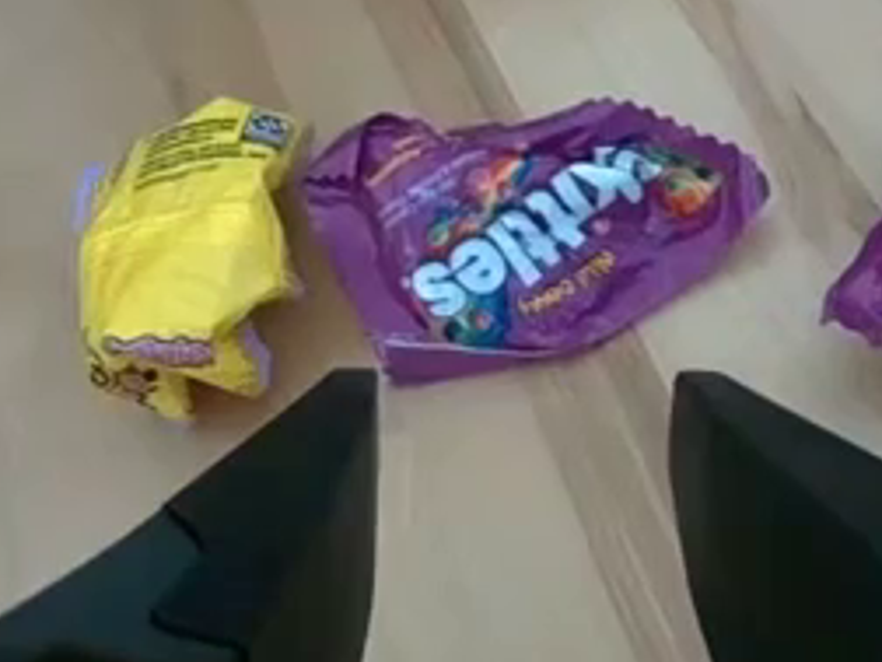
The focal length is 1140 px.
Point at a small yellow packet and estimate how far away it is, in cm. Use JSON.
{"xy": [183, 250], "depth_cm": 21.4}
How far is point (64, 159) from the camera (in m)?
0.280
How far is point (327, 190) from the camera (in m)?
0.227
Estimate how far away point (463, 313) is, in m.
0.212
